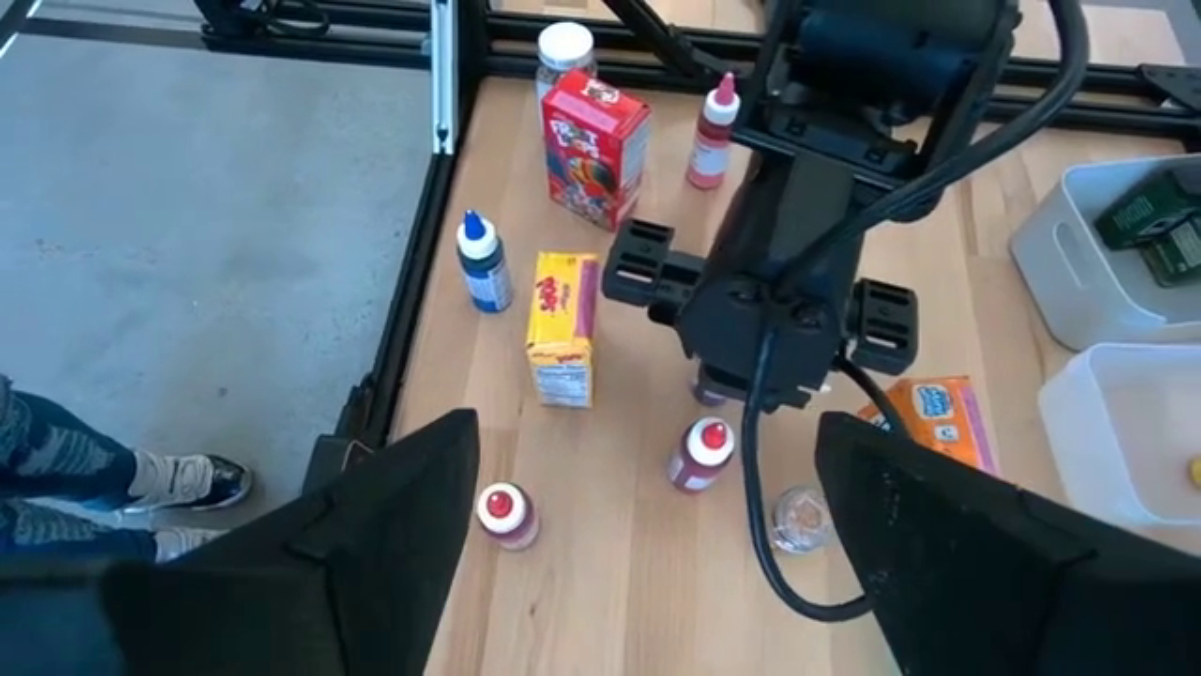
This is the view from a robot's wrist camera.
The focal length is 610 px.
If I'm looking through this camera, how far away is the yellow cereal box at x=556, y=338 in inches?
=> approximately 14.7 in
Tell me the width of the yellow cereal box at x=556, y=338 in the real world. (Unit: inches)
=> approximately 1.5 in
What's the length of the vector from the orange carton at x=935, y=404 to the yellow cereal box at x=556, y=338 in inches?
=> approximately 9.0 in
